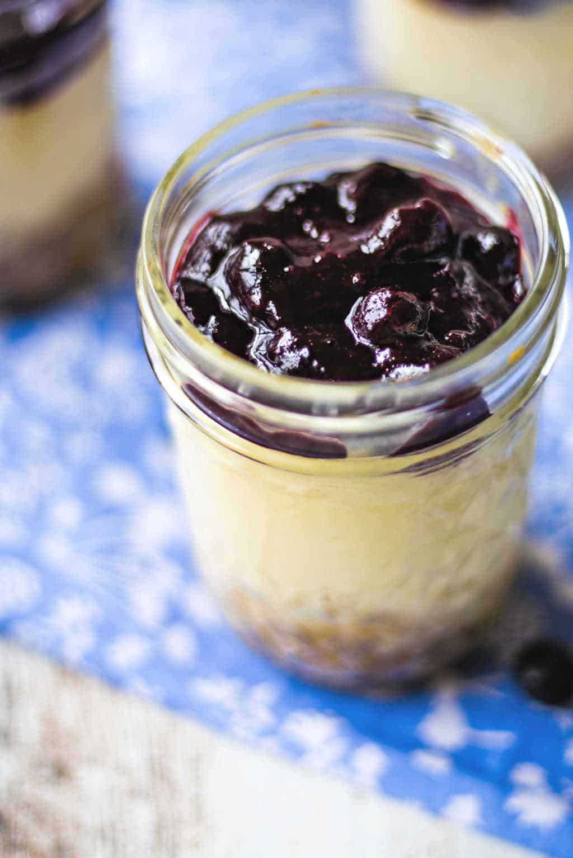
<question>Report the longest visible dimension of the dark purple jam at [351, 276]. Measure in millimetres. Answer in JSON.</question>
<answer>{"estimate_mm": 58}</answer>
<question>At what distance from the camera does the creamy yellow filling at [356, 526] appear in millimetres? Answer in JSON.</question>
<answer>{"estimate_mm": 277}</answer>
<question>What's the physical length of the creamy yellow filling at [356, 526] in millimetres? Answer in JSON.</question>
<answer>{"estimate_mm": 57}</answer>
<question>What would a ruler say the whole blueberry at [411, 232] is, lengthwise in millimetres? Answer in JSON.</question>
<answer>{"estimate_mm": 15}</answer>
